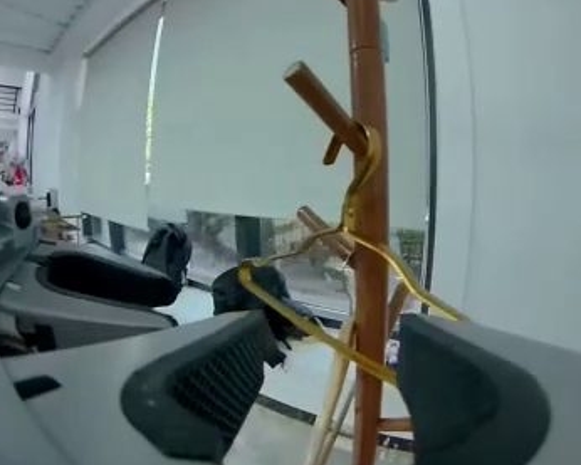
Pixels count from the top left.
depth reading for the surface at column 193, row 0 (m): 1.231
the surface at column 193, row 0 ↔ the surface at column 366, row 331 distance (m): 2.025
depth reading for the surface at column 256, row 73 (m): 1.082
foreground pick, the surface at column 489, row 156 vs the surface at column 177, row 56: surface at column 489, row 156
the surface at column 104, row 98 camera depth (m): 2.020
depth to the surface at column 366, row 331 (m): 0.232
